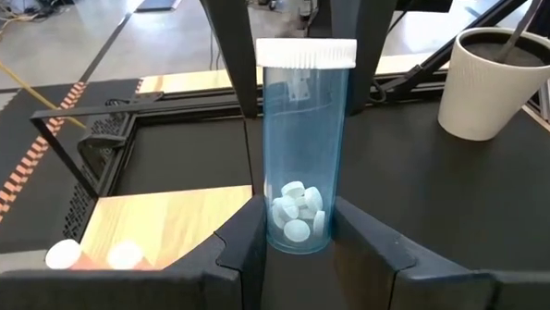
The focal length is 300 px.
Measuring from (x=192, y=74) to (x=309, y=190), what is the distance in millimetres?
655

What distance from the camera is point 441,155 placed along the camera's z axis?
47.5 centimetres

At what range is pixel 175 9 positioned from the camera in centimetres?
364.9

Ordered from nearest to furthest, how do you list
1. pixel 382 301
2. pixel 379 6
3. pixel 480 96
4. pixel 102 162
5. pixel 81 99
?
pixel 382 301
pixel 379 6
pixel 480 96
pixel 102 162
pixel 81 99

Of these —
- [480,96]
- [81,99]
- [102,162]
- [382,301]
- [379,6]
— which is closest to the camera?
[382,301]

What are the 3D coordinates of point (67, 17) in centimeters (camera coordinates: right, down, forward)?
(-252.7, -167.9, 360.2)

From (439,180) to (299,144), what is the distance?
418mm

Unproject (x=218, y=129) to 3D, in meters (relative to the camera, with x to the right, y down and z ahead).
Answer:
(-0.102, -0.046, 0.538)

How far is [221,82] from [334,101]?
59.9cm

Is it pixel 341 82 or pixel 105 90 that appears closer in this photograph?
pixel 341 82

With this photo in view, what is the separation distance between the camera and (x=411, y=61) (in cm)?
67.1

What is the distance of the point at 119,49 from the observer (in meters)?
2.876

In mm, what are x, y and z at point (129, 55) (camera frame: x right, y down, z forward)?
(-1361, -934, 2782)

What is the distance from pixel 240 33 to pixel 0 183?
2.172m

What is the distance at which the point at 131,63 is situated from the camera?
265.0cm

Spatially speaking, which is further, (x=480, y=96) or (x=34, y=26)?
(x=34, y=26)

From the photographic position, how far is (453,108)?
1.581 feet

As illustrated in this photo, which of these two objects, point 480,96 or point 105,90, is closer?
point 480,96

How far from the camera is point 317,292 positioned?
0.326 meters

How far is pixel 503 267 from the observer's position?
0.341 m

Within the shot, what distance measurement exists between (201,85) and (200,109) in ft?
0.374

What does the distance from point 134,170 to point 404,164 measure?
1.389 ft

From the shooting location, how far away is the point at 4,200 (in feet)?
5.031
